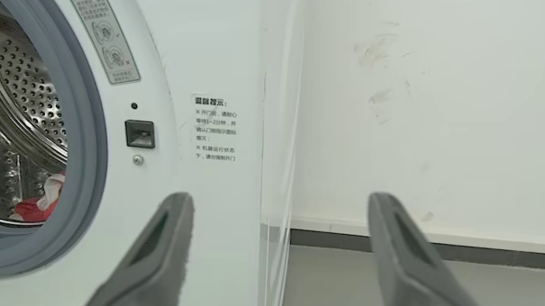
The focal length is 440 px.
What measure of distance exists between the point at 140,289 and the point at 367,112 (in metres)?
0.868

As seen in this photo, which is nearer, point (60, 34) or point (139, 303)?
point (139, 303)

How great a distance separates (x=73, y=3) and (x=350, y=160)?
2.355 feet

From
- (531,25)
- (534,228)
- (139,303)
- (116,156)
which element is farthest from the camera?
(534,228)

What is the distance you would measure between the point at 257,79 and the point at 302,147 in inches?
26.01

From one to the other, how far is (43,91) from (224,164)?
1.807 feet

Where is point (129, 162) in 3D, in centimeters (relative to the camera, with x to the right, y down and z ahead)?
(-11.7, 0.8, 36.3)

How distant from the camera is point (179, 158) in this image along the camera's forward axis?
333 mm

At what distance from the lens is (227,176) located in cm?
33.4

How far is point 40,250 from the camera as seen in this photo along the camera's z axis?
0.409m

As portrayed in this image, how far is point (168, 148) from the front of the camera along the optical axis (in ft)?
1.143

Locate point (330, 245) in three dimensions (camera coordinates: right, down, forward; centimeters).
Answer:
(13.6, 21.9, 104.4)

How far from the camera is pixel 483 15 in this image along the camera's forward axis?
81.7 cm

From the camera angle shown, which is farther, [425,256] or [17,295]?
[17,295]

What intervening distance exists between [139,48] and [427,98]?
0.691m

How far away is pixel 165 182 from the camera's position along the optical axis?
36.2 centimetres

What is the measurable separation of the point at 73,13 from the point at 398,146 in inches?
28.91

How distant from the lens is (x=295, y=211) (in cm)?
101.9

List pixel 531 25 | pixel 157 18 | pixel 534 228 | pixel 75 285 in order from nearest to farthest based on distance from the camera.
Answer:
pixel 157 18 < pixel 75 285 < pixel 531 25 < pixel 534 228

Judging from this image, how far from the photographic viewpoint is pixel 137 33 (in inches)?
12.63

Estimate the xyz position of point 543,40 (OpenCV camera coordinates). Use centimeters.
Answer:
(49.5, -20.6, 81.7)

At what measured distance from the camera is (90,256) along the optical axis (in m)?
0.407
